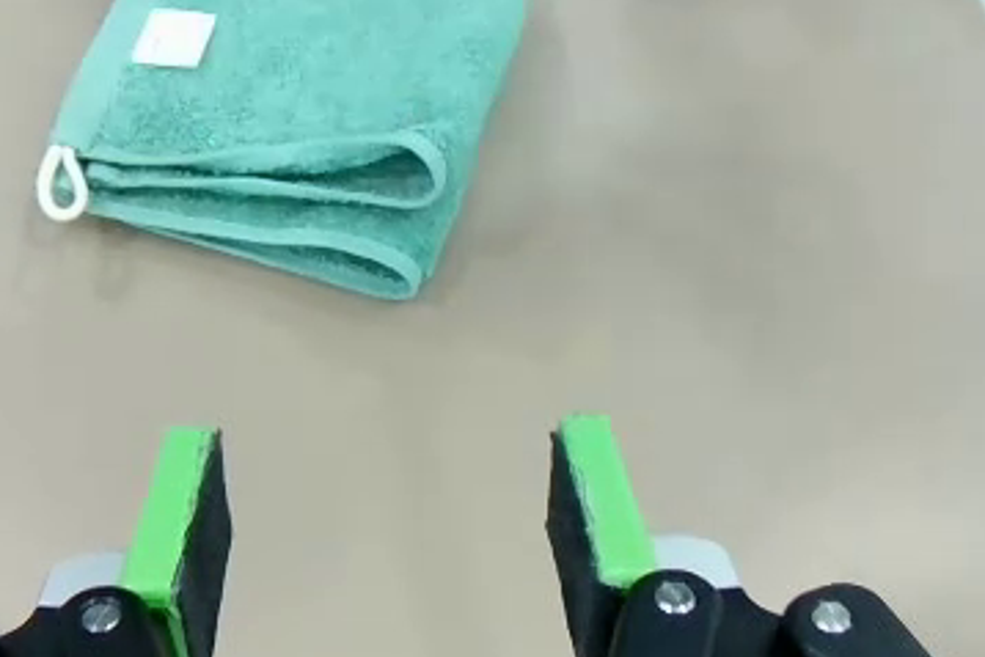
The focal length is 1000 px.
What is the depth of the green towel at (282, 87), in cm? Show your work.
True size ~ 17.8 cm
Edges: (93, 38), (479, 140)
Size in the image = sqrt((479 - 93)**2 + (140 - 38)**2) = 399 px
Depth = focal length * true size / size in the image = 1000 * 17.8 / 399 = 44.6 cm
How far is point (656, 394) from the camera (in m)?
0.37
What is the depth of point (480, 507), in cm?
34.2
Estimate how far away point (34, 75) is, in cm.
44.5
